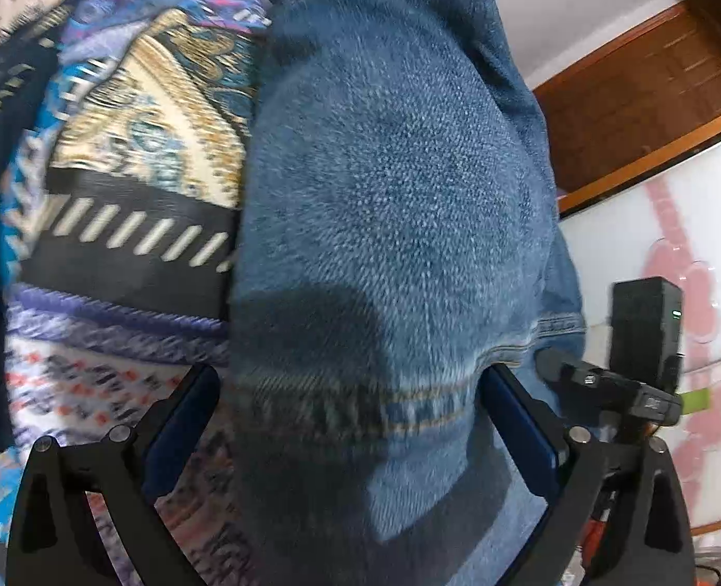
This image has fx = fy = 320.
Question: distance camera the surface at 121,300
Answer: around 0.077 m

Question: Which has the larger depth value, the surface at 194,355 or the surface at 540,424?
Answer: the surface at 194,355

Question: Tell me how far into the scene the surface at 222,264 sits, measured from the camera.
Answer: around 0.098 m

